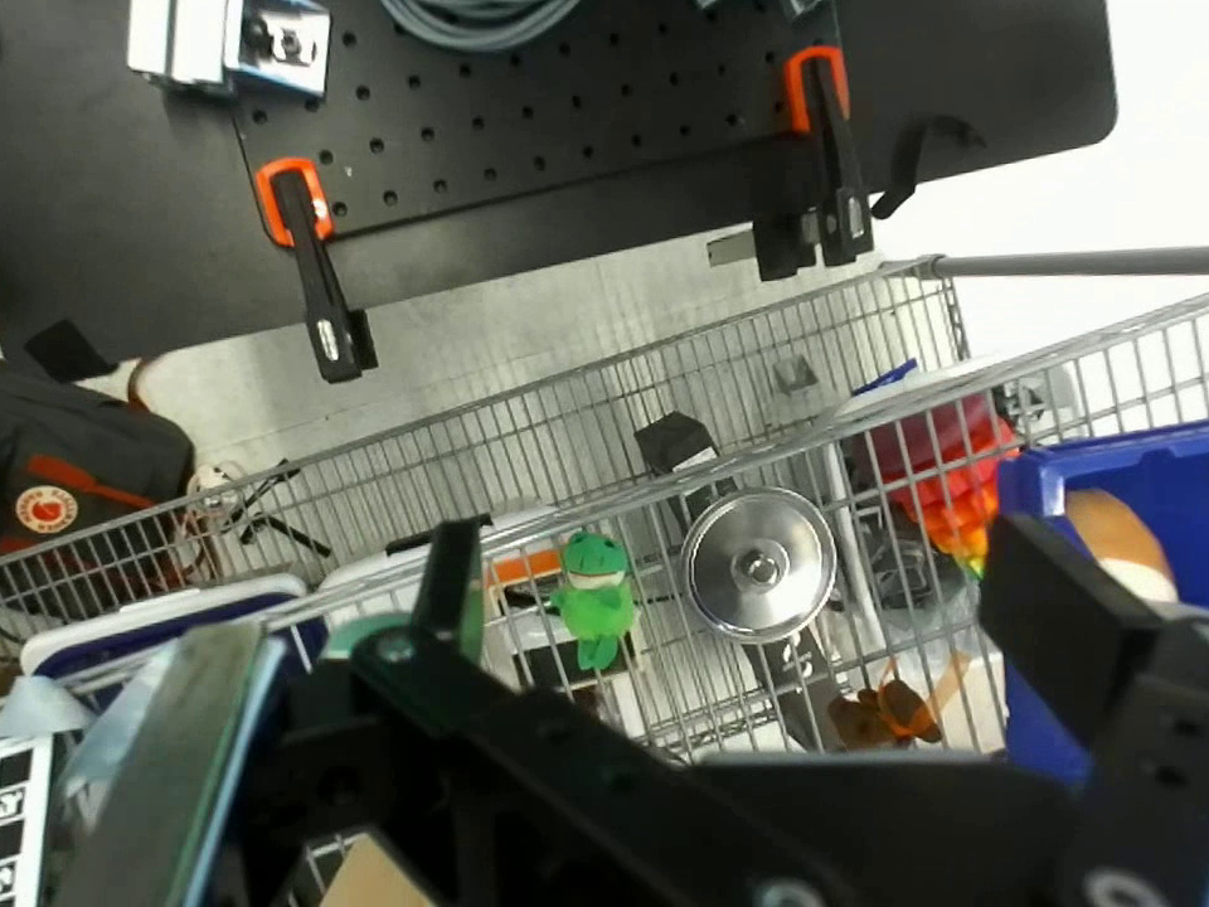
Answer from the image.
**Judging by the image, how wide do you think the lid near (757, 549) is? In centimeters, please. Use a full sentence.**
Measured across, the lid near (757, 549) comes to 9.9 cm.

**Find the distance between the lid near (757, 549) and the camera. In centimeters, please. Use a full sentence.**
The lid near (757, 549) has a depth from the camera of 57.7 cm.

